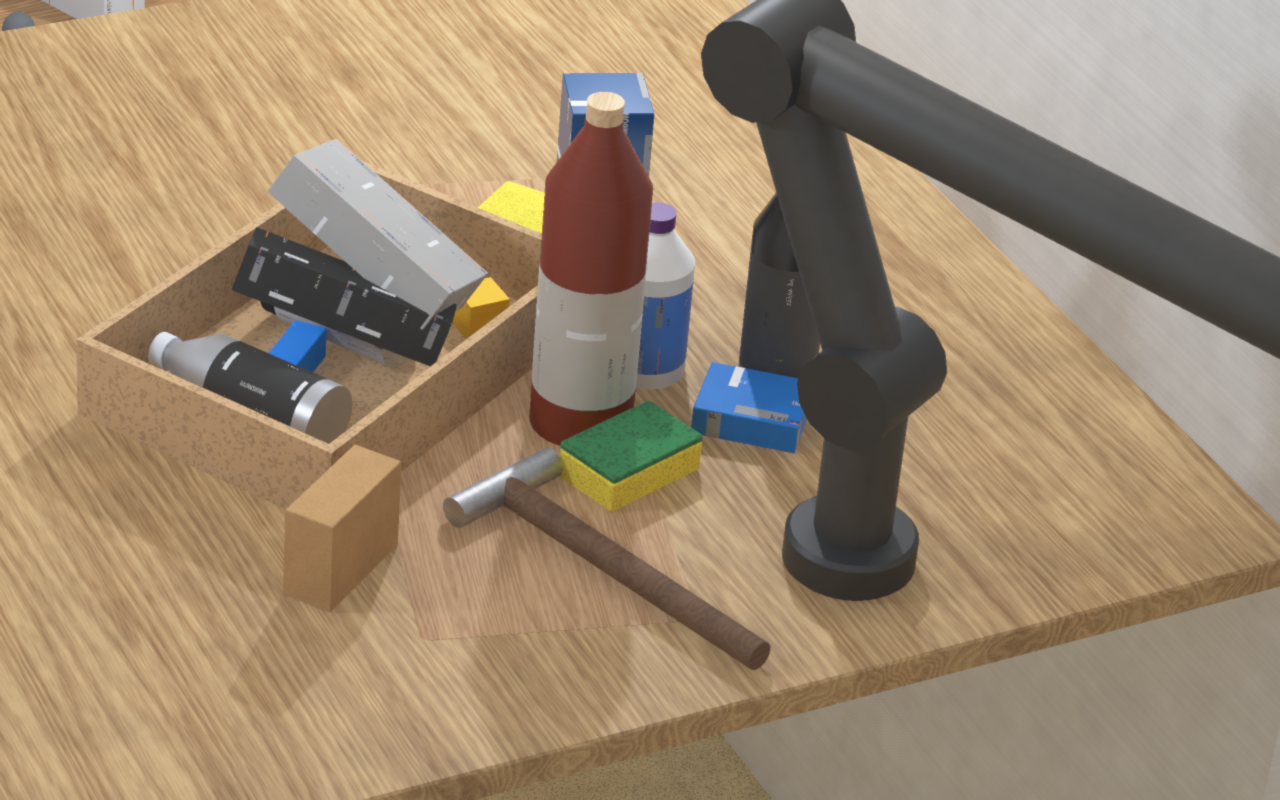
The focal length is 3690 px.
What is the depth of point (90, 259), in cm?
327.9
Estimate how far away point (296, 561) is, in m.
2.875
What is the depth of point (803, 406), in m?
2.882
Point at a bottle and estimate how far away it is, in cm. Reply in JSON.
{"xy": [257, 382], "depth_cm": 302.8}
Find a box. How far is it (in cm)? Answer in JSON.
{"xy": [749, 408], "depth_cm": 311.3}
